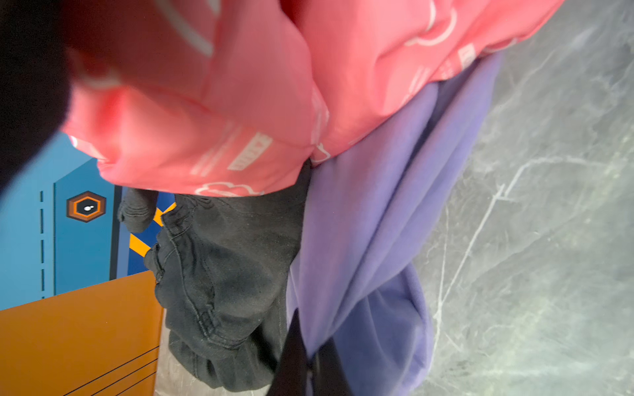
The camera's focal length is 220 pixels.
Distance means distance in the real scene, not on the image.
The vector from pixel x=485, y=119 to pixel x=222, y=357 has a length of 31.3 centimeters.
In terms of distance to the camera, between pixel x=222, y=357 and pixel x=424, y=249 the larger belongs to pixel x=222, y=357.
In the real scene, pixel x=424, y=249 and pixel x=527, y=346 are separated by 7.5 centimeters, point to point.
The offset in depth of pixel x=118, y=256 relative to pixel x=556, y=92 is 26.7 centimeters.
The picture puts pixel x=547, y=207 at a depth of 13.0 centimeters.
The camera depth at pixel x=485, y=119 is 14.4 centimeters.
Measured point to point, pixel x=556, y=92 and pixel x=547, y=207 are 6.1 centimeters apart.
